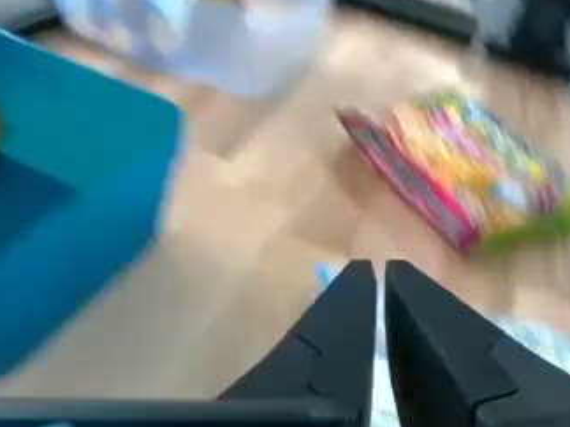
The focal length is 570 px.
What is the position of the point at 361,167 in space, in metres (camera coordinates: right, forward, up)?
(0.050, 0.367, 0.030)

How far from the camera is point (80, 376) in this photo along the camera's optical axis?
0.221 metres

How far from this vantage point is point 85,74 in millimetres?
270

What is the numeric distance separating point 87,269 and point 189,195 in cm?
9.3

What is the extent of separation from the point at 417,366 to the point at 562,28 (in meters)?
0.564

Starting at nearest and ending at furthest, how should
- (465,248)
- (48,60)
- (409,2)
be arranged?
(48,60) → (465,248) → (409,2)

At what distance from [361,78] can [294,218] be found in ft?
0.681

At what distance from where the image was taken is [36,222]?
0.279m

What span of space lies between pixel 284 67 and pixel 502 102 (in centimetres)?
20.4

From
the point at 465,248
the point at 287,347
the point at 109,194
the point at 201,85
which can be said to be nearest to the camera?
the point at 287,347

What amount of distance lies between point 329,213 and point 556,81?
36.1 cm

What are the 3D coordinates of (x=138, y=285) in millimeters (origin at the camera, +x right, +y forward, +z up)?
(-64, 260, -32)

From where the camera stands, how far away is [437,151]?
341 mm

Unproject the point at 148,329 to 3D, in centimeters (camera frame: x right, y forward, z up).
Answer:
(-5.6, 24.3, -4.8)

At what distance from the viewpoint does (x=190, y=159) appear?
1.124 ft

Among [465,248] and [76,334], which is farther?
[465,248]

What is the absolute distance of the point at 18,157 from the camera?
0.310 m

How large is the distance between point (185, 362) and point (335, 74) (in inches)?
12.18

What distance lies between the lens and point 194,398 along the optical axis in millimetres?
222

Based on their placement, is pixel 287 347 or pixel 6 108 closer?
pixel 287 347

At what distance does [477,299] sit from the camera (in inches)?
11.38

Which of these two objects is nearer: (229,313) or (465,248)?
(229,313)

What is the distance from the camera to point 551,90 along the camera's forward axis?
532 mm
